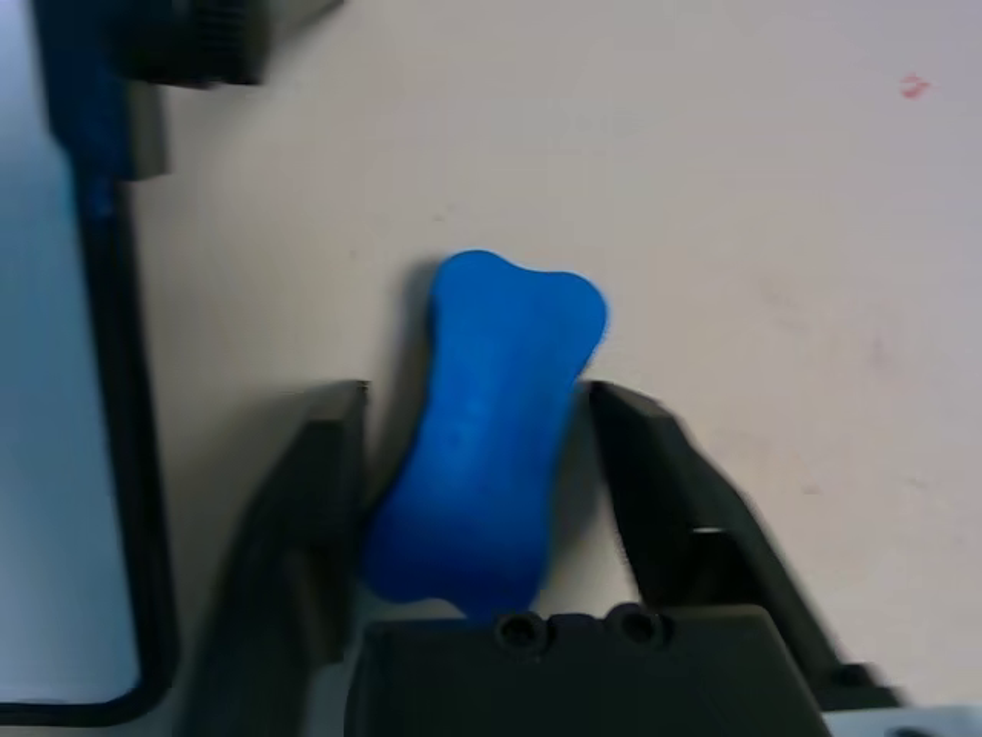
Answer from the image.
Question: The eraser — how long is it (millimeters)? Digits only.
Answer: 71

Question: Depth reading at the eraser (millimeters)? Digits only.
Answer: 127

